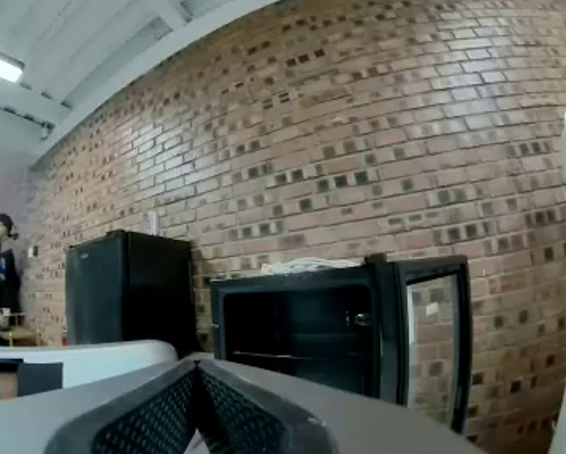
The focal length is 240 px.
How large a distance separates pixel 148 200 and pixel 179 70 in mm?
840

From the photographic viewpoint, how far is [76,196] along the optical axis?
1348mm

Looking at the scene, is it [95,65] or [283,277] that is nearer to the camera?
[283,277]

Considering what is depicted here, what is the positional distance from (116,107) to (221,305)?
1722mm

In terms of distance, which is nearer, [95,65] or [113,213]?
[113,213]

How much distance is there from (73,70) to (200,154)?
1.883 m

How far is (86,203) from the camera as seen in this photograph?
1296 millimetres

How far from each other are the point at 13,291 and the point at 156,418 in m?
3.200

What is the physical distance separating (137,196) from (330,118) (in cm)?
104.1

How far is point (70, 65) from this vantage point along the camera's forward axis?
4.548 ft

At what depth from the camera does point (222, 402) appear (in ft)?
0.266

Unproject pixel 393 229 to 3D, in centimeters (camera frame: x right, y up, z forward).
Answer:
(37.4, -0.5, 83.4)

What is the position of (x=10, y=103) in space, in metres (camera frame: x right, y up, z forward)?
(-2.660, 1.442, 1.291)

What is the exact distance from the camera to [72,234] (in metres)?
1.301

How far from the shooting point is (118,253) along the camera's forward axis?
0.615 m

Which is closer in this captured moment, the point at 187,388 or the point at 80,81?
the point at 187,388

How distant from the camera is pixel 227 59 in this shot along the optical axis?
1141 mm

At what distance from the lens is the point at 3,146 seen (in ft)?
4.633

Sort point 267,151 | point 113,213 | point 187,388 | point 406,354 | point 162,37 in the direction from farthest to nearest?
1. point 162,37
2. point 113,213
3. point 267,151
4. point 406,354
5. point 187,388

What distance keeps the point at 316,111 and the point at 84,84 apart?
2.284 meters

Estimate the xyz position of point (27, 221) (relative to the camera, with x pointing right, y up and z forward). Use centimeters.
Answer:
(-267.0, 12.2, 160.5)

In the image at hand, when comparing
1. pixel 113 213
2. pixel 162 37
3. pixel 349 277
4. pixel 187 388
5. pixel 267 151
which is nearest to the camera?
pixel 187 388

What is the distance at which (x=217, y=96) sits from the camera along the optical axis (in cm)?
111.5
